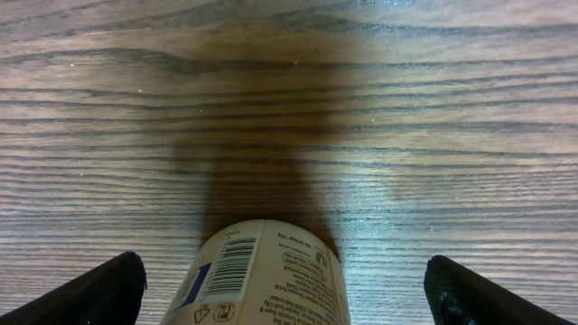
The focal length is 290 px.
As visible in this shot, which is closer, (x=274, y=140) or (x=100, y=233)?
(x=274, y=140)

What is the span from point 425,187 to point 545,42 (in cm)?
5.9

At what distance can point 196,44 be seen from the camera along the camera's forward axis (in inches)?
3.95

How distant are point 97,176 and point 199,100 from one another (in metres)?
0.059

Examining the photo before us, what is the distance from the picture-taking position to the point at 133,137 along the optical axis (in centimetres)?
11.6

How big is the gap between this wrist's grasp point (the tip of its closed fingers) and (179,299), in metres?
0.037

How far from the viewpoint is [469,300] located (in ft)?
0.237

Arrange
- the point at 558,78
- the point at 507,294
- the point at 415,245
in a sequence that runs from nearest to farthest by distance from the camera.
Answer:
the point at 507,294, the point at 558,78, the point at 415,245

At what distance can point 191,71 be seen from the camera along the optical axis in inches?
4.09

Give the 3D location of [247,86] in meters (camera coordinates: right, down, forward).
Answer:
(-0.014, -0.027, 0.104)

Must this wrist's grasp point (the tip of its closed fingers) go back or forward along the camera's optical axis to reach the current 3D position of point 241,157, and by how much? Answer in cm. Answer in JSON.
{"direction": "forward", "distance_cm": 2.0}

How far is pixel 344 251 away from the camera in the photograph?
0.128 meters

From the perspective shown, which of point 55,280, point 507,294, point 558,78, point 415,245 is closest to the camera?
point 507,294

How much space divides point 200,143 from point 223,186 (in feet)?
0.065

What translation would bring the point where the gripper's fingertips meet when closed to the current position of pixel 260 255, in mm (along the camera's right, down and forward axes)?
(-9, -2, 8)

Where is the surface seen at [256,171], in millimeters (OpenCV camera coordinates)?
(-12, 4, 117)

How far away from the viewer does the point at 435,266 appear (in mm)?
89

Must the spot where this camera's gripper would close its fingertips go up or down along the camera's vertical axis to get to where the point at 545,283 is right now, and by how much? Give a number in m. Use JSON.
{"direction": "down", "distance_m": 0.018}

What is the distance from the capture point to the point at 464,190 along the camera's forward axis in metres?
0.113

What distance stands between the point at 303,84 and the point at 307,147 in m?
0.024

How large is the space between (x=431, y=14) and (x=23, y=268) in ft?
0.707

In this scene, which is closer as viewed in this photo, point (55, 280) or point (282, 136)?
point (282, 136)

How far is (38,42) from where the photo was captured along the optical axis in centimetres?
10.4

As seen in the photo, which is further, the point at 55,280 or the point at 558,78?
the point at 55,280

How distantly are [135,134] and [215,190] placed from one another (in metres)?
0.038

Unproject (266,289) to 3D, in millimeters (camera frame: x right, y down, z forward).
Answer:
(-6, 39, 90)

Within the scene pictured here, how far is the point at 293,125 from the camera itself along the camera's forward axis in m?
0.108
